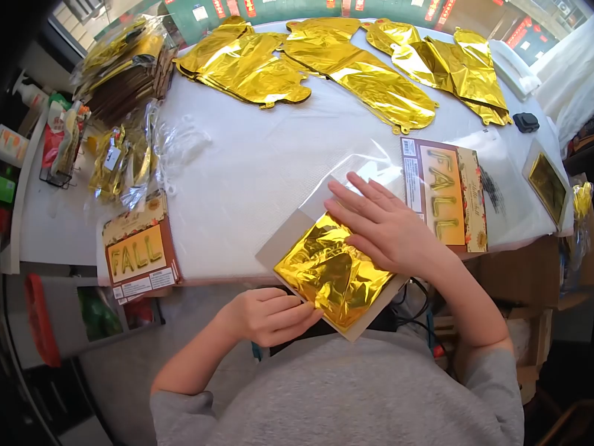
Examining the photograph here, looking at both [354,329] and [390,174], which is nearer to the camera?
[354,329]

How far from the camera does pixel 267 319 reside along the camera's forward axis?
0.253 metres

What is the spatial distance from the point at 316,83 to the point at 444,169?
277 mm

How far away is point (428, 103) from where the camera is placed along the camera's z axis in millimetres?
342

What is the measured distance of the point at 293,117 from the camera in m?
0.362

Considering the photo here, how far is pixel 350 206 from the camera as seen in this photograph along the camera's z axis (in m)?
0.286

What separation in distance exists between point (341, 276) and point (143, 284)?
1.162 feet

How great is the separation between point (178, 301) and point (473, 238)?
3.966ft

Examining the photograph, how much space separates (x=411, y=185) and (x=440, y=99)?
0.221 meters

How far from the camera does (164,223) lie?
0.351 m

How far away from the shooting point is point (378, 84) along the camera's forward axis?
355mm

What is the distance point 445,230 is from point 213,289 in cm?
106.6

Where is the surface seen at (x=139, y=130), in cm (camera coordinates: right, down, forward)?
(-30.4, -17.8, 33.4)

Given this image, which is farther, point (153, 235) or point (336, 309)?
point (153, 235)

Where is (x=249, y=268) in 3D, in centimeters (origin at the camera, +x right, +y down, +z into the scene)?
(-7.1, 6.6, 33.2)

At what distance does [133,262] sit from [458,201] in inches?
23.17

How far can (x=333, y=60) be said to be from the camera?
377 mm

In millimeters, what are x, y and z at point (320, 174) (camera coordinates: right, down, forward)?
(35, -75, 344)

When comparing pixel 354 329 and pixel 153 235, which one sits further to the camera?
pixel 153 235

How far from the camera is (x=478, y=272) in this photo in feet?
2.277

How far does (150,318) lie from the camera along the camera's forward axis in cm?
89.1
